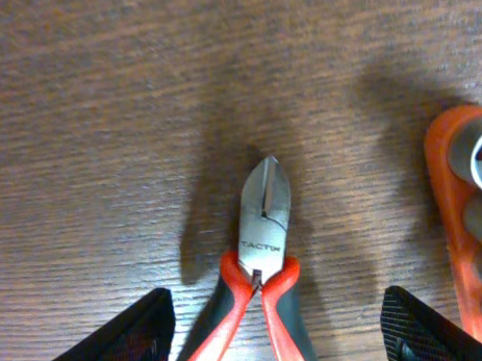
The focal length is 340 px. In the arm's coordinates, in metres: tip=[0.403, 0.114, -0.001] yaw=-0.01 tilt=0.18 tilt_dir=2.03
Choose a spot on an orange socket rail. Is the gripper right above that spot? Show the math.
Orange socket rail: pixel (453, 190)
Spot straight below the gripper: (276, 305)
Error right in the image ≈ 0.042 m
Error up in the image ≈ 0.035 m
Image right, in the arm's axes = (cos(yaw), sin(yaw)) = (cos(-0.01), sin(-0.01)) = (1.000, -0.010)
Image up, in the arm's axes = (-sin(yaw), cos(yaw)) = (0.010, 1.000)
Move = error right · image right + error up · image up = 0.042 · (1.000, -0.010) + 0.035 · (0.010, 1.000) = (0.042, 0.035) m
New position = tip + move = (0.403, 0.114) + (0.042, 0.035) = (0.445, 0.149) m
Length of the move = √(0.042² + 0.035²) = 0.055 m
Lined up (within 0.02 m)? 0.055 ≥ 0.02, so no
